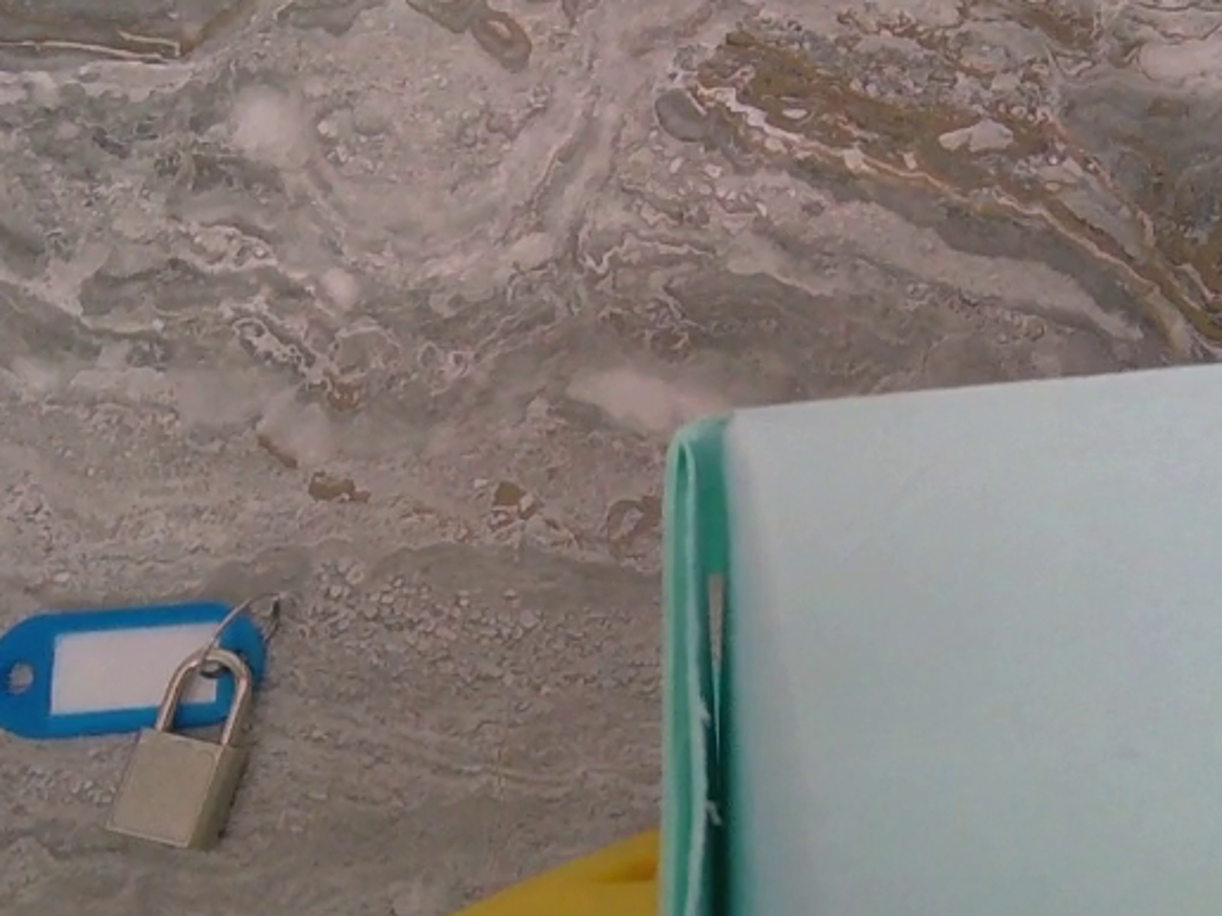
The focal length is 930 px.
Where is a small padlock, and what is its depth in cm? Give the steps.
Pixel: (176, 789)
Opposite edges: (159, 841), (226, 651)
Apparent size = sqrt((226 - 159)^2 + (841 - 651)^2) = 201 px
True size ≈ 3.3 cm
Depth = focal length * true size / apparent size = 930 * 3.3 / 201 = 15.3 cm
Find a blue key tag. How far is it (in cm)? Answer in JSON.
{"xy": [67, 675], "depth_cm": 16.6}
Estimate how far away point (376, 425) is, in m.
0.184
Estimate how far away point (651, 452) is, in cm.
18.2
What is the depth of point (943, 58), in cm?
21.5
